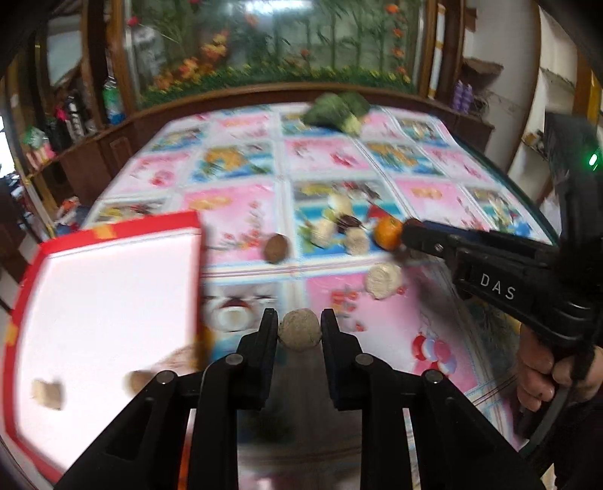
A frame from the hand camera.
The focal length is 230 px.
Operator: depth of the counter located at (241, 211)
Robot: About 25.0 centimeters
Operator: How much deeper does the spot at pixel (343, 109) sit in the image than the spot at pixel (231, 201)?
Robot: About 11.8 centimeters
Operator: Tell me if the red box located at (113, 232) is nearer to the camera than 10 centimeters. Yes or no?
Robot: No
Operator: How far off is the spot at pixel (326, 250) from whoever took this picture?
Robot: About 21.3 centimeters
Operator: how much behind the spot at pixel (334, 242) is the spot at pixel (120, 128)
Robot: About 67.1 centimeters
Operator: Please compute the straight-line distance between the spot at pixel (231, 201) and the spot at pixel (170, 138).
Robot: About 33.3 centimeters
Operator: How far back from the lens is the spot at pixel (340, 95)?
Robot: About 38.8 centimeters
